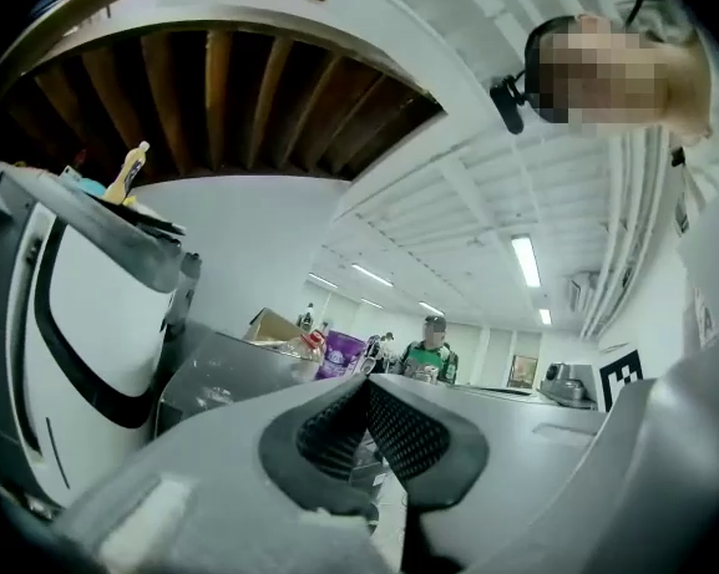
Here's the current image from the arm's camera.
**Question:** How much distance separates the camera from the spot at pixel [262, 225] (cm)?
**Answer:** About 147 centimetres.

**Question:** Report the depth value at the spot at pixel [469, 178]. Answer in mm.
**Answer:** About 1402 millimetres.

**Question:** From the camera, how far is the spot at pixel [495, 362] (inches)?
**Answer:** About 174 inches.

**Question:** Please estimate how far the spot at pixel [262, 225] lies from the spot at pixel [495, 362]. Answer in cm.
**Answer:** About 612 centimetres.

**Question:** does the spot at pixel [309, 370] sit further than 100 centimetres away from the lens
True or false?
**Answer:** False.

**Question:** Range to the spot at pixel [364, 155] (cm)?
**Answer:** About 158 centimetres.

